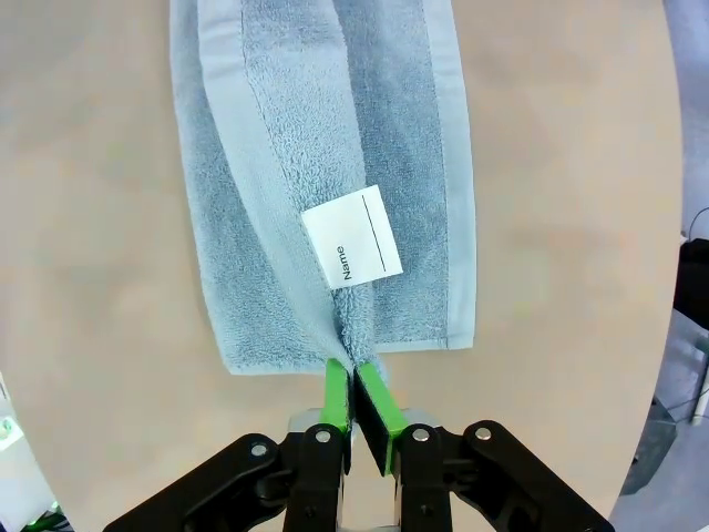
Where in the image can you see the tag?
[352,235]

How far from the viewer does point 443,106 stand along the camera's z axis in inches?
8.59

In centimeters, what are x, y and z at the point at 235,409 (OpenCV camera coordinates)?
(-8.6, 9.6, 26.6)

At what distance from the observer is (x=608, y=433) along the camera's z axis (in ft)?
0.88

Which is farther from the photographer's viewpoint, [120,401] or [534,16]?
[120,401]

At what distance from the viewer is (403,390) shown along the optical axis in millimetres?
259

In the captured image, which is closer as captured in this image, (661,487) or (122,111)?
(122,111)

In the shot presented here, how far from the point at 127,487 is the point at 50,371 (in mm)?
127

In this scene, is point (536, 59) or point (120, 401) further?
point (120, 401)

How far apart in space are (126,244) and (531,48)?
29.3cm

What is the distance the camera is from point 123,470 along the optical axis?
287 mm

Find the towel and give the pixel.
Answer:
(334,166)

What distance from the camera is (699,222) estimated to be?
42.45 inches

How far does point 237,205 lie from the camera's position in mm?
226

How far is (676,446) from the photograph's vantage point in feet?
4.24

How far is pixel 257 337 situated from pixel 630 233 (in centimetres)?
26.0

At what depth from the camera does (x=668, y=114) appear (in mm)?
212

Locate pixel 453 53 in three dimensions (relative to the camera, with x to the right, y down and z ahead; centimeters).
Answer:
(5.8, -13.2, 21.1)
